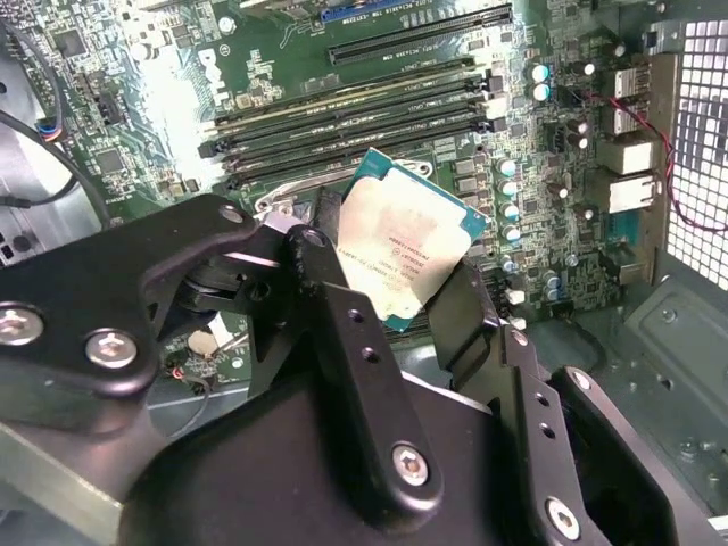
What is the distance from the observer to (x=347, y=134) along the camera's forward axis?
0.798 ft

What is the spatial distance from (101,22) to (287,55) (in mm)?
91

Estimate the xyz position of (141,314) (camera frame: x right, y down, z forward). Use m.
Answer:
(-0.034, 0.007, 0.068)

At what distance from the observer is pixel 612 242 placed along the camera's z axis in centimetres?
27.8

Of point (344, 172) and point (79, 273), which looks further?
point (344, 172)

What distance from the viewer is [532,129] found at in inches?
9.75

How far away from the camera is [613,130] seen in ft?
0.77

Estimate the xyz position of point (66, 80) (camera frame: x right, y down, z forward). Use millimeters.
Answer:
(-153, -98, 230)

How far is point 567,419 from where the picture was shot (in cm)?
10.8

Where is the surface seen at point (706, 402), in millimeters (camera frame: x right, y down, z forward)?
(149, 57, 192)

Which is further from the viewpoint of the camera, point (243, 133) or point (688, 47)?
point (243, 133)

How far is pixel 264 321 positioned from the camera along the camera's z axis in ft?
0.36

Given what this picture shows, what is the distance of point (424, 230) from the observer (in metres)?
0.14

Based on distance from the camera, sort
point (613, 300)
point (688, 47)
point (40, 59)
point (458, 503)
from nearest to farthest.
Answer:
1. point (458, 503)
2. point (688, 47)
3. point (40, 59)
4. point (613, 300)

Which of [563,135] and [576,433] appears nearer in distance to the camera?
[576,433]

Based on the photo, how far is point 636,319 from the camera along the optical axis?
24.3 centimetres

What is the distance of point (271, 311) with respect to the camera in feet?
0.36

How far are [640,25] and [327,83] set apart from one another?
15.6 cm

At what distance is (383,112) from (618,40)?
0.12m

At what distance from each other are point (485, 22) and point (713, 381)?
19.6 centimetres

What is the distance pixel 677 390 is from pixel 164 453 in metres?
0.23

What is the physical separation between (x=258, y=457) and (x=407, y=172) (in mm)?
98

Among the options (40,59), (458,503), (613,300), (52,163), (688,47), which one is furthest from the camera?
(613,300)
